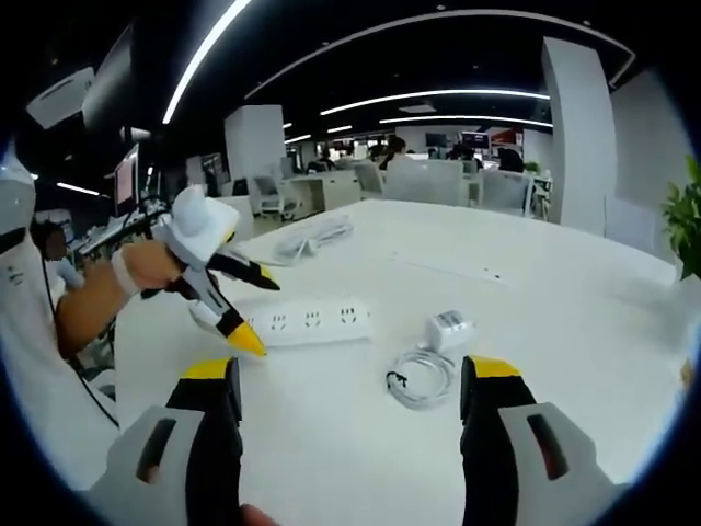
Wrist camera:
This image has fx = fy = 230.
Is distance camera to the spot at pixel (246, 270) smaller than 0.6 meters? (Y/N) Y
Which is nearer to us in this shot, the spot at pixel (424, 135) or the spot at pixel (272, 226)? the spot at pixel (272, 226)
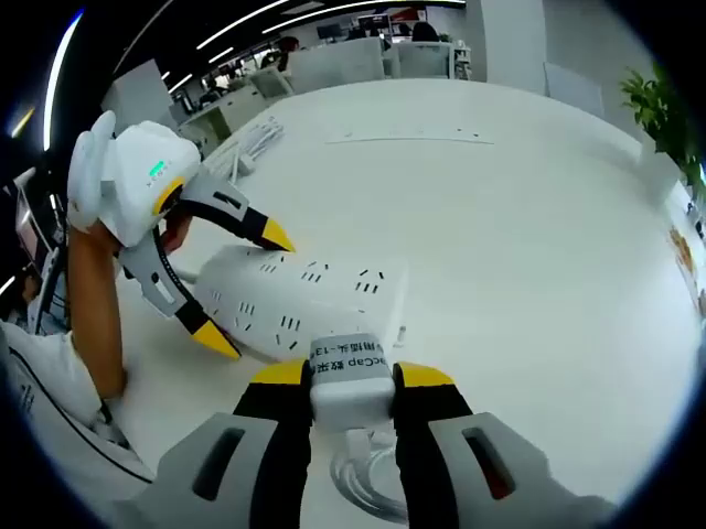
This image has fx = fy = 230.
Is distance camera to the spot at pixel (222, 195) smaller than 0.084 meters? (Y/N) N
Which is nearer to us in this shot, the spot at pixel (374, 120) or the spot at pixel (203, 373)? the spot at pixel (203, 373)
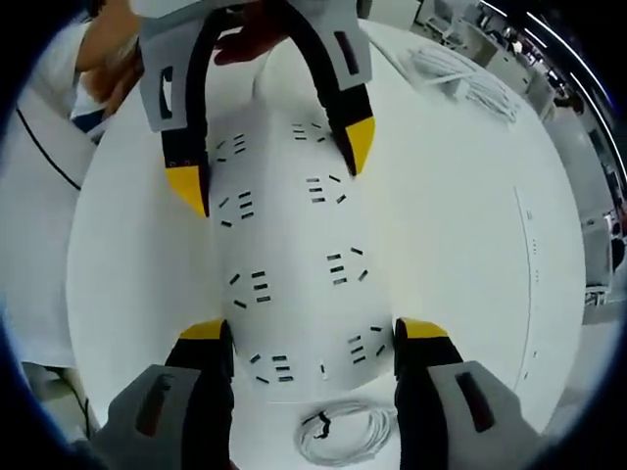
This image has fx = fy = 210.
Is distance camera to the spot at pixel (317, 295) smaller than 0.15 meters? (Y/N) Y
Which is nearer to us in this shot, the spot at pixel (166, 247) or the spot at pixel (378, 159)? the spot at pixel (166, 247)
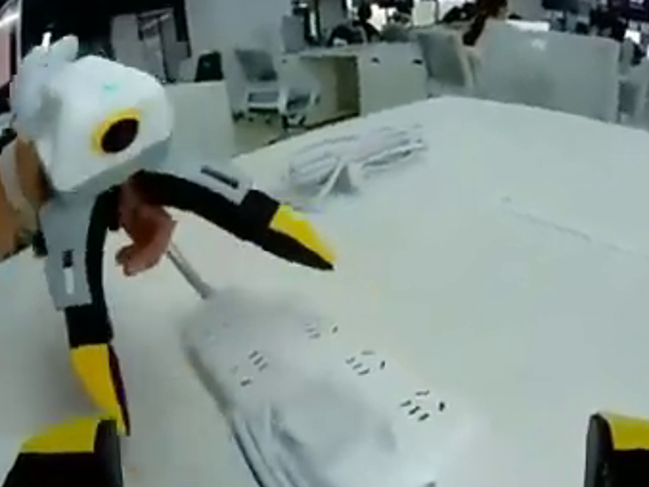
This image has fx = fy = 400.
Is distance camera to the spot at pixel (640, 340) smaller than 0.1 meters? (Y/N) N
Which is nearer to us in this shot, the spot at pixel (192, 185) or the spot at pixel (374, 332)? the spot at pixel (192, 185)
